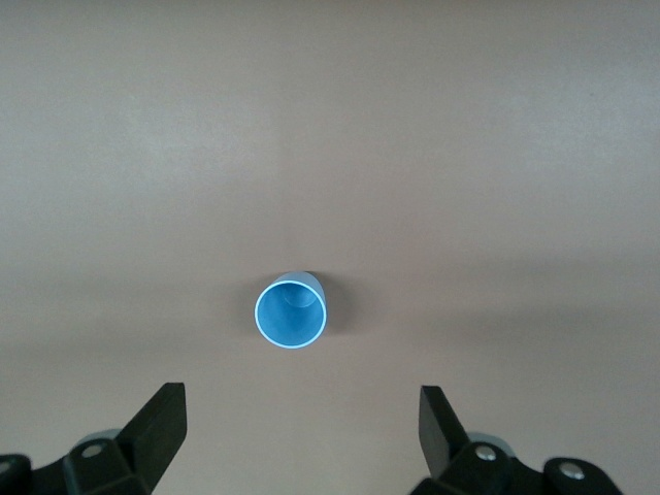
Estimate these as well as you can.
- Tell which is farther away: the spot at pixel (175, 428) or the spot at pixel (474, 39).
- the spot at pixel (474, 39)
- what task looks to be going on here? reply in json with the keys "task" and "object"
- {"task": "possibly getting ready to pick something up, though nothing is being gripped yet", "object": "light blue cup"}
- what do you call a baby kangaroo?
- a joey
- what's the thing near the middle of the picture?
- a light blue cup
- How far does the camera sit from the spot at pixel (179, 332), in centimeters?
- 55.9 centimeters
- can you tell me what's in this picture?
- a light blue cup sits on a plain greyish-beige surface, with two black gripper fingers reaching in from the bottom corners.
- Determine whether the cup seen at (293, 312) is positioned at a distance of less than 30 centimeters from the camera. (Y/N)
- N
